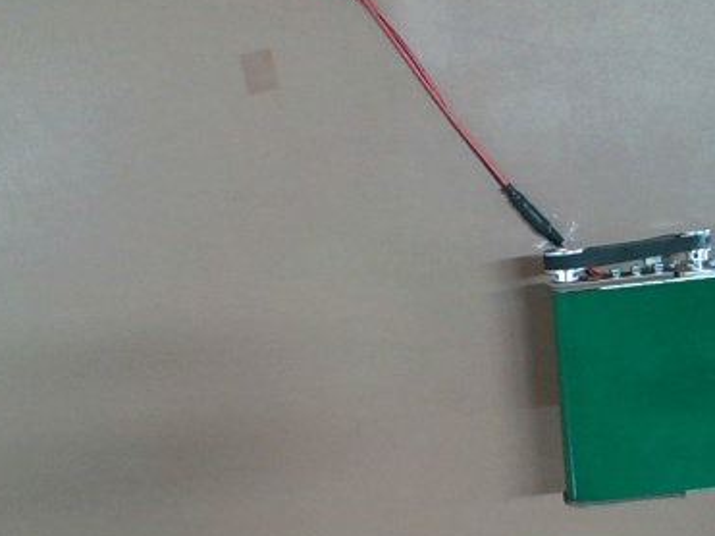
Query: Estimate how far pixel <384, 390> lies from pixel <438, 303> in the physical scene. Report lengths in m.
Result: 0.079
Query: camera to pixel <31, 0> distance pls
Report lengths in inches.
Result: 21.8
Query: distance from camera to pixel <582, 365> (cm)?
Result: 50.4
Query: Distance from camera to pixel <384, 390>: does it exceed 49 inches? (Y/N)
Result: N
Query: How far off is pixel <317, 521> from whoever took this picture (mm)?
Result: 591
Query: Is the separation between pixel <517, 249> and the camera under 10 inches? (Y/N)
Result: N
